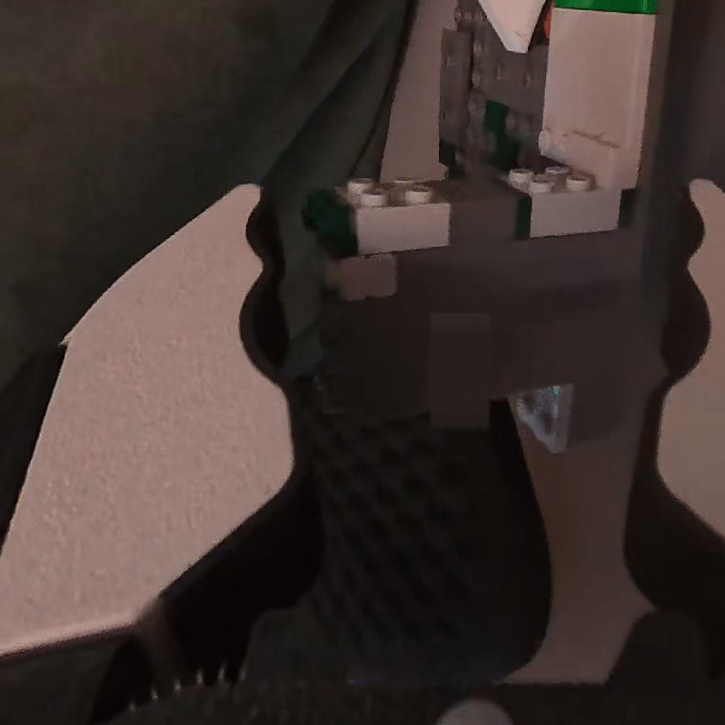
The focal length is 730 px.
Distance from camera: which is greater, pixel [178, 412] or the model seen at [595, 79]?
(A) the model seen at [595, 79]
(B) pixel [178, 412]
A
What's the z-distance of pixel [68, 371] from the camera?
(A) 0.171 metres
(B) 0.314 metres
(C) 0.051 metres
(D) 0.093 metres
D
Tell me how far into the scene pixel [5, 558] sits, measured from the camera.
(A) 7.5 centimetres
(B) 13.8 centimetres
A
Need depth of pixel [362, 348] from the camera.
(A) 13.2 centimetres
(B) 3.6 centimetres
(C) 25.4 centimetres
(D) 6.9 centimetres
A
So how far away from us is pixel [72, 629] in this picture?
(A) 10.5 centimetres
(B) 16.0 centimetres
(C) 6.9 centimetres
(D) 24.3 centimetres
C
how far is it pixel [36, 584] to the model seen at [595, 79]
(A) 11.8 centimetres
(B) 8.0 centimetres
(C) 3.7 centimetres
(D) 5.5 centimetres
A
